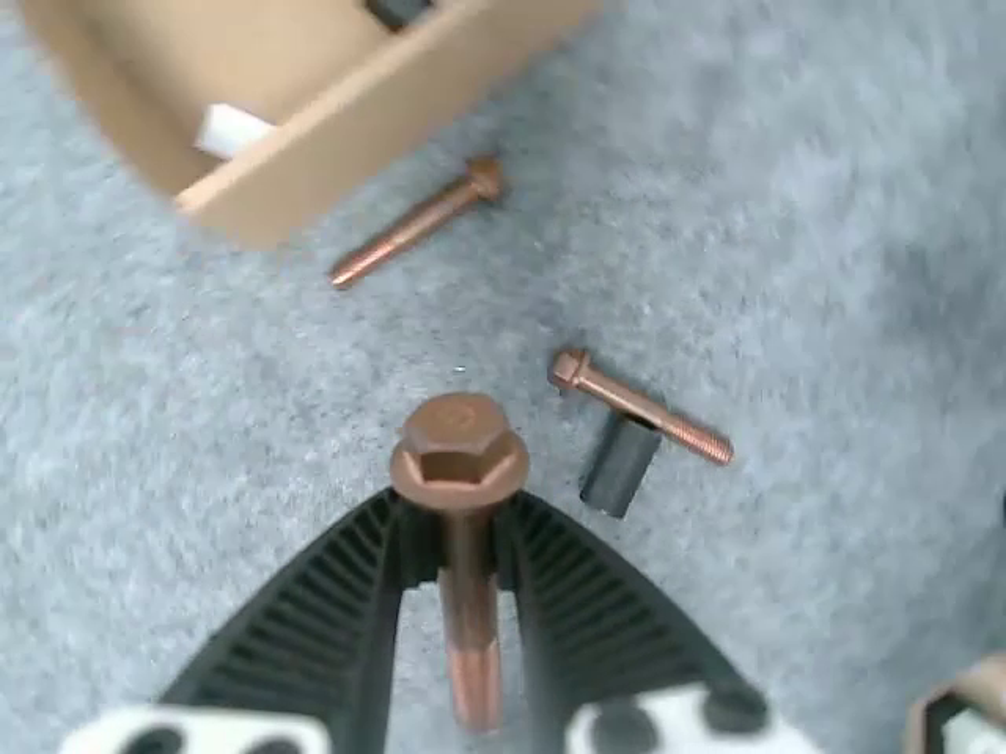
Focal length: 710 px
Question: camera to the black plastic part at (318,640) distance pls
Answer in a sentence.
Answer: The depth of the black plastic part at (318,640) is 3.4 inches.

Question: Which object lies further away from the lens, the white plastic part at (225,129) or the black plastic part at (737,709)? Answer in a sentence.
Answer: Out of the white plastic part at (225,129) and the black plastic part at (737,709), the one further from the camera is the white plastic part.

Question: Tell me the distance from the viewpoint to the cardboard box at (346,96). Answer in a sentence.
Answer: The picture puts the cardboard box at (346,96) at a depth of 8.0 inches.

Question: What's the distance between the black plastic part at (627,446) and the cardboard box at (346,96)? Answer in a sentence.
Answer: The distance of the black plastic part at (627,446) from the cardboard box at (346,96) is about 5.8 inches.

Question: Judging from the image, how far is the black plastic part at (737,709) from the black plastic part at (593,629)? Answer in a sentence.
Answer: The black plastic part at (593,629) lies at a distance from the black plastic part at (737,709) of about 0.7 inches.

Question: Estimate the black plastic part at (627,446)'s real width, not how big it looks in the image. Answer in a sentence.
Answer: Width-wise, the black plastic part at (627,446) comes in at 0.7 inches.

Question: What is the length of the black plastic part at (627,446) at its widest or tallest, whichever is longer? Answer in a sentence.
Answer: End to end, the black plastic part at (627,446) spans about 1.3 inches.

